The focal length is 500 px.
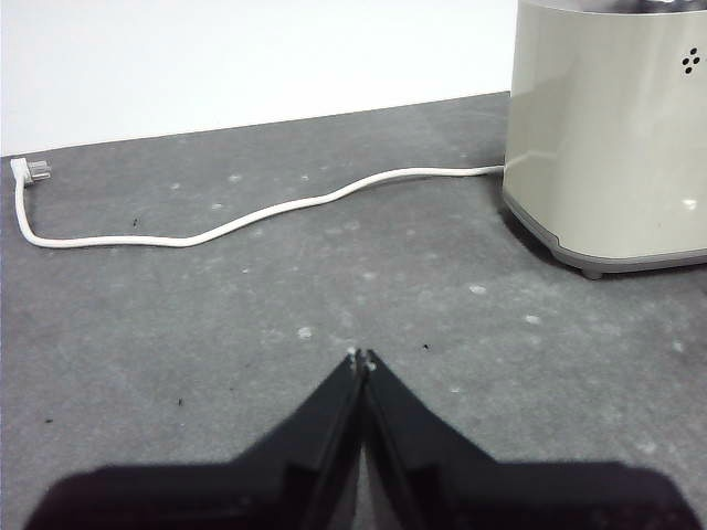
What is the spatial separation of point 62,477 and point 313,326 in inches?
6.18

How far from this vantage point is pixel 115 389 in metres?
0.298

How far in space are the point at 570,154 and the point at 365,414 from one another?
0.262 meters

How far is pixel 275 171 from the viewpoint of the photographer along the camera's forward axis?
570 mm

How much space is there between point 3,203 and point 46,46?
0.735 ft

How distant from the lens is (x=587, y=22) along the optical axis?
0.275 m

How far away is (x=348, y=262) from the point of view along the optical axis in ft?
1.298

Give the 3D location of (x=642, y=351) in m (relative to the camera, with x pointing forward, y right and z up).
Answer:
(0.291, 0.162, -0.050)

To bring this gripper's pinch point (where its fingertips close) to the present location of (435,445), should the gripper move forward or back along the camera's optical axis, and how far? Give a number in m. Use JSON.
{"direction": "back", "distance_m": 0.049}

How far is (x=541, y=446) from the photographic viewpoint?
243 millimetres

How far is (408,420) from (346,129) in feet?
2.046

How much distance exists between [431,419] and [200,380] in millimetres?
235

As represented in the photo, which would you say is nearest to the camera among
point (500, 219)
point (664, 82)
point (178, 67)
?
point (664, 82)

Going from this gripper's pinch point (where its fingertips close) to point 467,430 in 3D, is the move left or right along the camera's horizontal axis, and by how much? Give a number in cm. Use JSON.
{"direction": "right", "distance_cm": 5.4}

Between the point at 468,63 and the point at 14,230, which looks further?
the point at 468,63

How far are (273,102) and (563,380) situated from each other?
1.953 feet

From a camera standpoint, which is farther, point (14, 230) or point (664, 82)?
point (14, 230)

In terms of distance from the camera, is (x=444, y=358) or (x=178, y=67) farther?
(x=178, y=67)

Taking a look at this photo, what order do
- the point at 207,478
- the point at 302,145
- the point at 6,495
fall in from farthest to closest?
the point at 302,145 > the point at 6,495 > the point at 207,478

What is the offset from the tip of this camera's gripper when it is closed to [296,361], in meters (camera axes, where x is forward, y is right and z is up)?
(0.173, -0.040, -0.032)

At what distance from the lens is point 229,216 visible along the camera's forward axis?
0.478 meters

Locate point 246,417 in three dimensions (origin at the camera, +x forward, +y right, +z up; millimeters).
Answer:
(272, -62, -83)

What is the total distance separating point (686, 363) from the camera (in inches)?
11.04

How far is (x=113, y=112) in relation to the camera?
2.260 ft

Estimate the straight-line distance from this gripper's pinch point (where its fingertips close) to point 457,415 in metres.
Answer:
0.148

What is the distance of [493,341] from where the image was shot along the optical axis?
307mm

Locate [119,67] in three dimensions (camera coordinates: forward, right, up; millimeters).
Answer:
(662, -318, 260)
